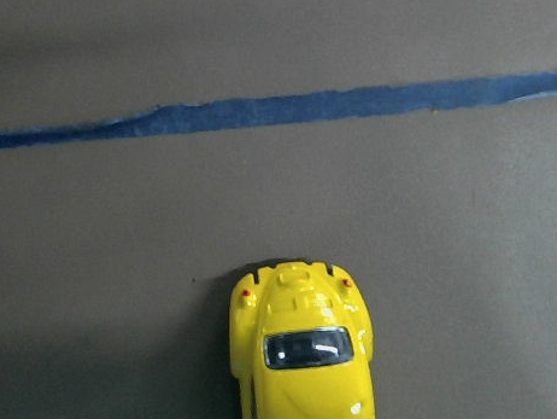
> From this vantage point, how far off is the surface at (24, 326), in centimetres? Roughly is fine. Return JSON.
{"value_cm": 18}
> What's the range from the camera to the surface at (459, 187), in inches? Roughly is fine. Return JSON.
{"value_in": 8}
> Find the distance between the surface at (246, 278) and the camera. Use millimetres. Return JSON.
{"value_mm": 180}
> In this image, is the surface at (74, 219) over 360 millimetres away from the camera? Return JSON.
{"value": false}
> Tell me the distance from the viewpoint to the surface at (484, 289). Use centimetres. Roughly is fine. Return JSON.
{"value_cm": 20}
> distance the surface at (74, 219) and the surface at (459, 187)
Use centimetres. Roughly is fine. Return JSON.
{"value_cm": 13}
